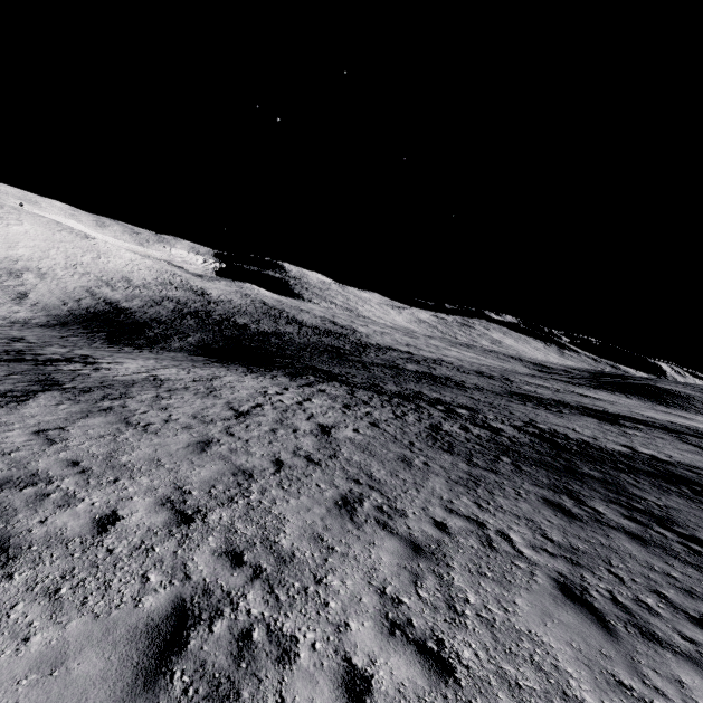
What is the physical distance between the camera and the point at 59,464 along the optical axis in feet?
21.9

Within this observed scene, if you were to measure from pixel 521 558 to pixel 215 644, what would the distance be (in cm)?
541

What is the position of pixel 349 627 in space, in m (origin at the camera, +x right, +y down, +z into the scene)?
(-0.02, 3.26, 4.21)

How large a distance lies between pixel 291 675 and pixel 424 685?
137 cm

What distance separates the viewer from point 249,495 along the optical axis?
699 cm

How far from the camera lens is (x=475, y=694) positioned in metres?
3.67

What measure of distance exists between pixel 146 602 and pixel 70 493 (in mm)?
2942

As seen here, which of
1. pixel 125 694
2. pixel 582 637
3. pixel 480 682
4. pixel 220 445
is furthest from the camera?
pixel 220 445

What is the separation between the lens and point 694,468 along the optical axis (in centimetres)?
1490

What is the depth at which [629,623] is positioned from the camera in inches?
207

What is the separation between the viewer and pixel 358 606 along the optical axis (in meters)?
4.58

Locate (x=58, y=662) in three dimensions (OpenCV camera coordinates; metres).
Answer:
(-2.58, 2.75, 3.17)

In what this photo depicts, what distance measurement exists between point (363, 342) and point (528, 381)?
116 feet

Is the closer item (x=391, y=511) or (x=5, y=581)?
(x=5, y=581)

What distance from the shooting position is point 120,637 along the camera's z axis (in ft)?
11.6

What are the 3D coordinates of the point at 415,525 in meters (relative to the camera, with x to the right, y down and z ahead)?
(1.26, 3.46, 7.05)

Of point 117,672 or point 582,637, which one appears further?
point 582,637

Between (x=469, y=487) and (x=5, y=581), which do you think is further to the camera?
(x=469, y=487)

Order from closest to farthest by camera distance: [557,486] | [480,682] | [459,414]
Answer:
[480,682]
[557,486]
[459,414]

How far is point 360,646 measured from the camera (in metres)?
3.98

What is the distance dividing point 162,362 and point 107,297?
196 feet

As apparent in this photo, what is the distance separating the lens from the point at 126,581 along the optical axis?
424 cm

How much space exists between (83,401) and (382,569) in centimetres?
1053
